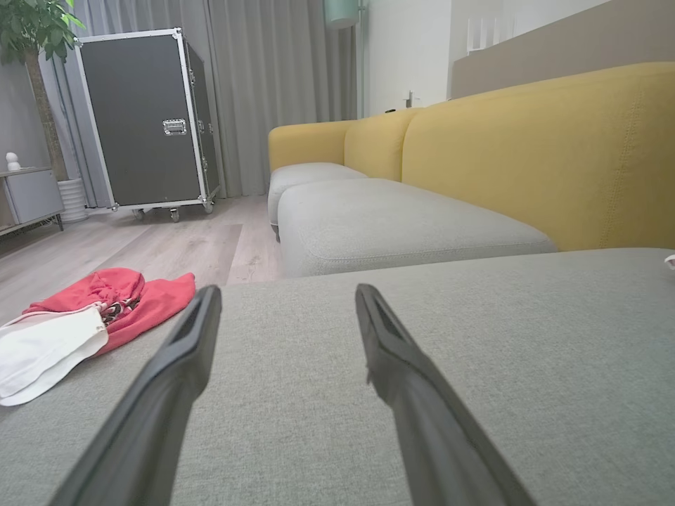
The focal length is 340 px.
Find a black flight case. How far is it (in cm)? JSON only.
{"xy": [145, 119], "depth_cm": 243.4}
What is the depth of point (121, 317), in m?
0.397
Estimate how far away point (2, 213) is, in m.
2.202
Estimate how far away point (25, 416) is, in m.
0.274
